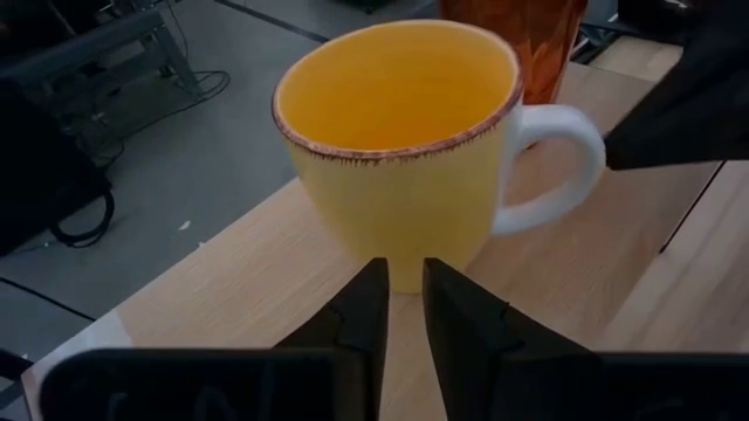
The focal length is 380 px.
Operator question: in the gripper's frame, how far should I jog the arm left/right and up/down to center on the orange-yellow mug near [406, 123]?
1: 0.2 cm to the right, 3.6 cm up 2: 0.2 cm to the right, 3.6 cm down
1
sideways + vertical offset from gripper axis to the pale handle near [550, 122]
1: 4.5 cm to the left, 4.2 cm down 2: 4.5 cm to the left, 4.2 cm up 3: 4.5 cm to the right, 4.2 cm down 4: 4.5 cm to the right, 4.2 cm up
4
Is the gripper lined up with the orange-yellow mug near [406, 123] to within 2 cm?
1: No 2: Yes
1
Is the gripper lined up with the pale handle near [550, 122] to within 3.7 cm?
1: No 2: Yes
1
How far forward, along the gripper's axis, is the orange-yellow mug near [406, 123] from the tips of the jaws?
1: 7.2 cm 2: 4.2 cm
1
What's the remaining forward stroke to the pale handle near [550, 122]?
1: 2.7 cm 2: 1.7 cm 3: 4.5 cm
1
